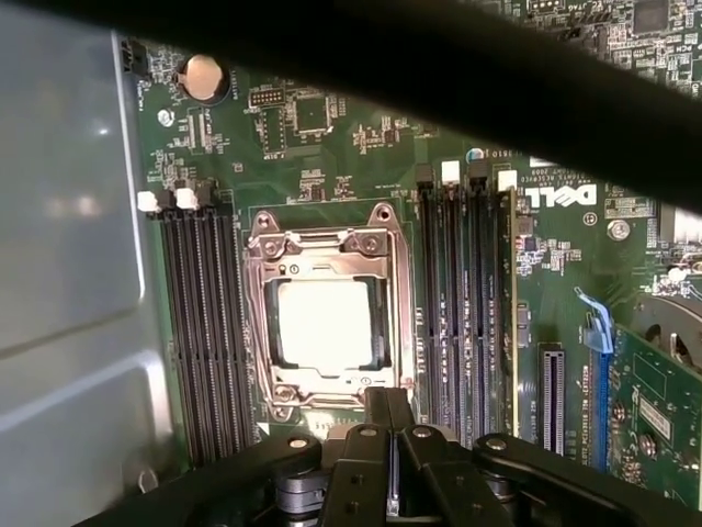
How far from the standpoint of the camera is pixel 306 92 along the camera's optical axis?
0.617 feet

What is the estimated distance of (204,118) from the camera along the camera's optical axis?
0.658 feet

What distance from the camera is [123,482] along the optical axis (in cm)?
20.2

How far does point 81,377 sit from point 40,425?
0.022 metres

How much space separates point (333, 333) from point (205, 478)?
10.5 cm

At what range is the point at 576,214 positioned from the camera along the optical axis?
17.1 cm

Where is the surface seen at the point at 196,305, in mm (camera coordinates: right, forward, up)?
(-76, 211, -18)

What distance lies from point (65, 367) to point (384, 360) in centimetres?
13.0

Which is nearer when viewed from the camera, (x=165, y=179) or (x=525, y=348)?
(x=525, y=348)

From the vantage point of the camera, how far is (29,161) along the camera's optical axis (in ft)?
0.519

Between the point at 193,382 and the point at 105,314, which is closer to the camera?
the point at 105,314

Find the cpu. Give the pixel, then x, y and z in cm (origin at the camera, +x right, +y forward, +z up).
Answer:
(326,323), at (-1.1, 19.3, -2.4)

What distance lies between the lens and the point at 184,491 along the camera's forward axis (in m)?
0.086

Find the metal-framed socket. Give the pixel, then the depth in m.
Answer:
[258,318], 0.204 m

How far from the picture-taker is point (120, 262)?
19.9cm

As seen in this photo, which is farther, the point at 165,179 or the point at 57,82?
the point at 165,179

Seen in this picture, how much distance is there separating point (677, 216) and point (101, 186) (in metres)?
0.232

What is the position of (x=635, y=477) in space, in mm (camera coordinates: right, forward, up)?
(96, 145, -71)

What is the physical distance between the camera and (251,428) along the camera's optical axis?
21.7 cm
